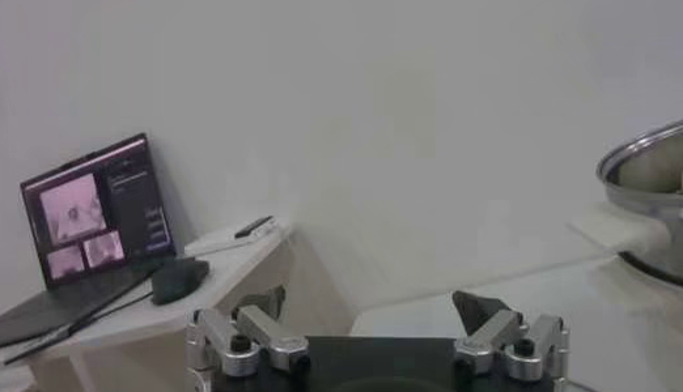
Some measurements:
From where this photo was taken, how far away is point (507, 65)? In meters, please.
0.663 m.
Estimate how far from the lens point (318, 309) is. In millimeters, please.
854 mm.
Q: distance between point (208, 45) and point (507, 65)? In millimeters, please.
527 mm.
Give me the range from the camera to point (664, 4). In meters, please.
0.584 m.
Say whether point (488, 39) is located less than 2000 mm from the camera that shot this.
Yes.
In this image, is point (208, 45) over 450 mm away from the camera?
Yes.
